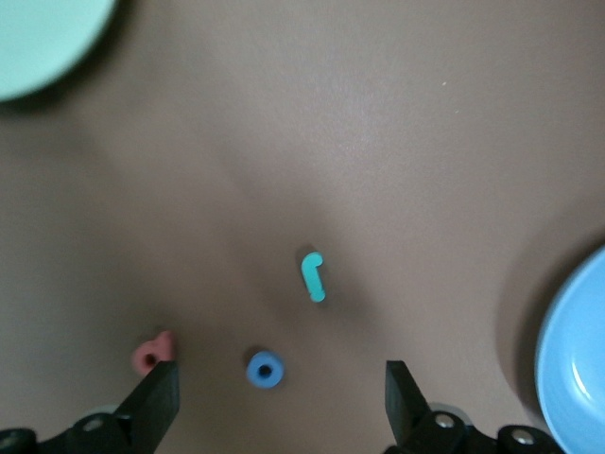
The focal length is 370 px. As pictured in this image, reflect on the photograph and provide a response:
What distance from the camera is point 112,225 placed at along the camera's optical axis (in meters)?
0.25

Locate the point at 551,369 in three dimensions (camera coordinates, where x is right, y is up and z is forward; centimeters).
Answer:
(17.4, -9.8, 25.6)

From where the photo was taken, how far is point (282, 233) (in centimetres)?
25.2

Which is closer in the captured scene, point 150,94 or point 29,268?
point 150,94

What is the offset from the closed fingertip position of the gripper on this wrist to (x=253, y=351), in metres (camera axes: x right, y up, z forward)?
(-0.028, -0.026, 0.104)

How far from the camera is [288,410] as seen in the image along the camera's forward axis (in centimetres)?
27.6

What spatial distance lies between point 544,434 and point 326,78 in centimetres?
21.0

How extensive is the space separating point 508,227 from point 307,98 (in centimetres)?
16.0

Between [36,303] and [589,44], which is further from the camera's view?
[36,303]

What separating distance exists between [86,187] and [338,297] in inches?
7.46

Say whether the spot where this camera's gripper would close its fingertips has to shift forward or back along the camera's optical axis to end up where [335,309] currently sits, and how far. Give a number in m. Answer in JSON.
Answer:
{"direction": "forward", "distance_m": 0.097}

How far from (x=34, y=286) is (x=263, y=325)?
0.17 meters

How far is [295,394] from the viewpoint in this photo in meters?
0.27

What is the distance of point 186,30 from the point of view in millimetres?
229

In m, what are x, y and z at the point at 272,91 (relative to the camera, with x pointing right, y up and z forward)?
(-0.021, 0.090, 0.236)

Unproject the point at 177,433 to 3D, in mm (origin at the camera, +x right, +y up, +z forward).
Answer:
(-99, -157, 281)

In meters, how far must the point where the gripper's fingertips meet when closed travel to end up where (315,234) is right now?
0.11

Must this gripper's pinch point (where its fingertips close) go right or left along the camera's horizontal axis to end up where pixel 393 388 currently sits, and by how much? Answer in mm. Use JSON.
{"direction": "right", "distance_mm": 43}

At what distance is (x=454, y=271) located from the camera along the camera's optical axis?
10.04 inches

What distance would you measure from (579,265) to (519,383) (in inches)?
3.80

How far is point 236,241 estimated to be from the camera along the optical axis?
254mm

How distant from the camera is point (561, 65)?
0.753ft

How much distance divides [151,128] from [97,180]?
0.171 ft

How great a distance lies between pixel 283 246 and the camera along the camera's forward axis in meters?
0.25
